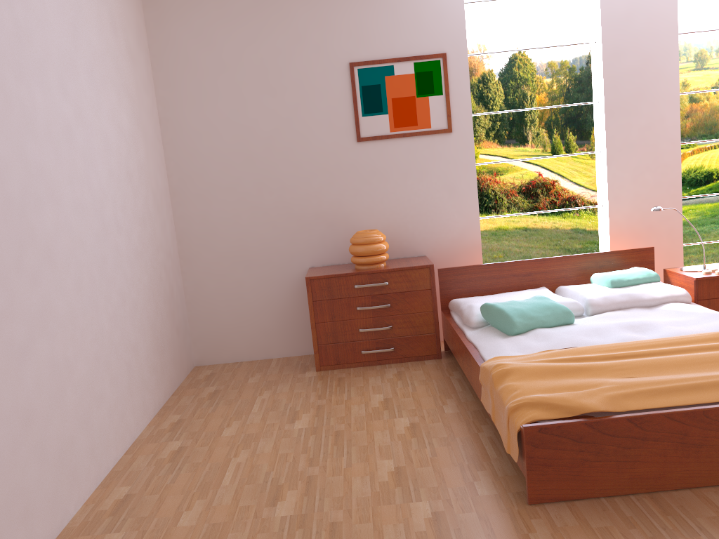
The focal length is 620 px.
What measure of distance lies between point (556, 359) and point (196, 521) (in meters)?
1.62

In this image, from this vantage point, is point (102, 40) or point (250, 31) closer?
point (102, 40)

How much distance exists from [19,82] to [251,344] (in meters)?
2.42

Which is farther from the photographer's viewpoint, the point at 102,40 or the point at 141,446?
the point at 102,40

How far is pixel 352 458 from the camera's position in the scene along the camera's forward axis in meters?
2.73

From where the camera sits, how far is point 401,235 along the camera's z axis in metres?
4.30

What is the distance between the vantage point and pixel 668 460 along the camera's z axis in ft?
7.22

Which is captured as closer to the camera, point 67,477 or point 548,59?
point 67,477

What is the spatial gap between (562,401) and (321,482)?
39.8 inches

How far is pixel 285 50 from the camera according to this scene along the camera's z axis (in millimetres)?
4104

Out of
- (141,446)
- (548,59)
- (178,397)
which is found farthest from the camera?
(548,59)

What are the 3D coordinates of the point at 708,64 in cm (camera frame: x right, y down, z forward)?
(330, -194, 588)

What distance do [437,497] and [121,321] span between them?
182 centimetres

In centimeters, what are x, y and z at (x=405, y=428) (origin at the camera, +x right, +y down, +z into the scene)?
(22, 76, 299)

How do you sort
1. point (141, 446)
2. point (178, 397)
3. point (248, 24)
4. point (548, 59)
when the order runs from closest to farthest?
point (141, 446)
point (178, 397)
point (248, 24)
point (548, 59)

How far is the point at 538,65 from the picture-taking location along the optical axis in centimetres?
616

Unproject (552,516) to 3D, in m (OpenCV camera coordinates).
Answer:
(0.66, 0.85, 2.14)

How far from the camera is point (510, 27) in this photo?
20.0 feet

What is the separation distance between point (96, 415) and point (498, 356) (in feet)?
6.01

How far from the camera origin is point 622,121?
4.21 meters

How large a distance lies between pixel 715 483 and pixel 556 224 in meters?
4.40

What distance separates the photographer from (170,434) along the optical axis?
3.22 metres

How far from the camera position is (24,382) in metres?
2.22
